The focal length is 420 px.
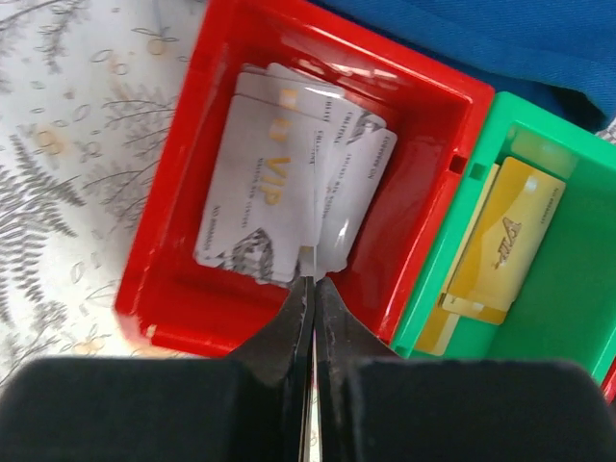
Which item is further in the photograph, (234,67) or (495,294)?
(495,294)

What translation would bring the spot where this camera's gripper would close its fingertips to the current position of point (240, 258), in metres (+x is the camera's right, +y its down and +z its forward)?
(-0.040, -0.005, 0.080)

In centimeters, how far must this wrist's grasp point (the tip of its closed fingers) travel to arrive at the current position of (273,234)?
8.4

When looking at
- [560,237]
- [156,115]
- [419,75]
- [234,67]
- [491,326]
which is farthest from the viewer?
[491,326]

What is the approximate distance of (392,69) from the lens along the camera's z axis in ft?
0.543

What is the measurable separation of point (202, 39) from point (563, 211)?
23.4 cm

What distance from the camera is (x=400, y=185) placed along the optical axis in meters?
0.213

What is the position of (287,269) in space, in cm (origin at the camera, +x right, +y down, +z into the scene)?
(-1.2, 2.1, 23.5)

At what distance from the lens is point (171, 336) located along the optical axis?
21.1 centimetres

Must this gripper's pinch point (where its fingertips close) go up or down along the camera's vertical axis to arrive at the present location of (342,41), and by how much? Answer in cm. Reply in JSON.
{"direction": "up", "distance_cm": 9.2}

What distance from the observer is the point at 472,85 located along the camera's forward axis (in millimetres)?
170

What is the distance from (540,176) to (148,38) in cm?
24.2

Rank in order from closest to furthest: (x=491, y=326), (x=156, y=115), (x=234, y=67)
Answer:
(x=234, y=67), (x=156, y=115), (x=491, y=326)

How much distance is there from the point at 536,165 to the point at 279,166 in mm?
154

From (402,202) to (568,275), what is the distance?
0.123 meters

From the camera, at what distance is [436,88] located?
0.169 meters

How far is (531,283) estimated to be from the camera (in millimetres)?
269

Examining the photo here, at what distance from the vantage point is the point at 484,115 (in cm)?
17.4

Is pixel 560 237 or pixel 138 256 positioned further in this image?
pixel 560 237

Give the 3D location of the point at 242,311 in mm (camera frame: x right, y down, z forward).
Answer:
(-37, 46, 237)

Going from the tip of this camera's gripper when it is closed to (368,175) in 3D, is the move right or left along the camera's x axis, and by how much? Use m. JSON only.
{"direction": "right", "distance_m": 0.031}

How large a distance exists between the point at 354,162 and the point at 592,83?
0.124 meters

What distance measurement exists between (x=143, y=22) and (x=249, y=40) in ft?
0.225

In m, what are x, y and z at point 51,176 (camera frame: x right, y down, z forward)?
(-0.141, -0.030, 0.231)

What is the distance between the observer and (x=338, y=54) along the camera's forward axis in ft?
0.568

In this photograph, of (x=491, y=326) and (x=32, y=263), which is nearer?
(x=32, y=263)

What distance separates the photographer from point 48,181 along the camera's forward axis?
0.758 feet
